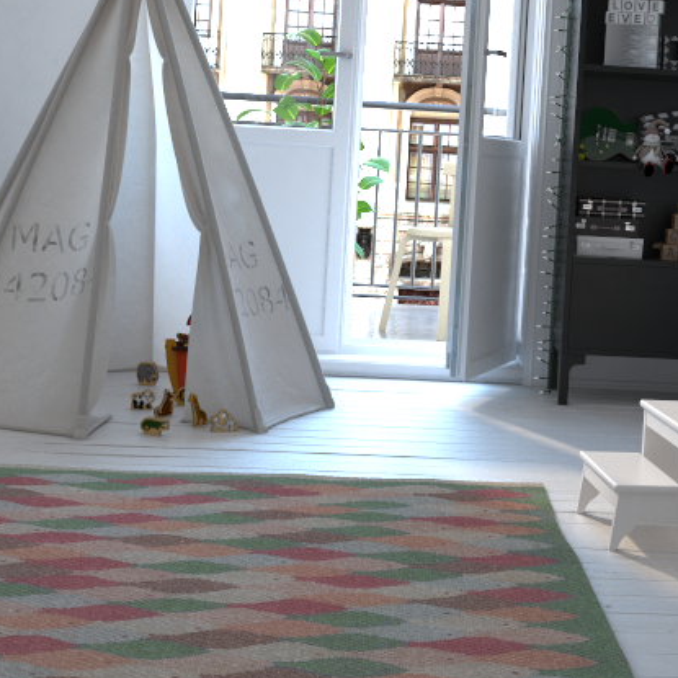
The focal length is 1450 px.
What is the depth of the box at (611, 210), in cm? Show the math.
Edge pixels: (577, 207), (644, 210)
True size ≈ 21.8 cm
Size in pixels = √((644 − 577)² + (210 − 207)²) = 67 px
Distance = focal length × true size / size in pixels = 1450 × 21.8 / 67 = 471.8 cm
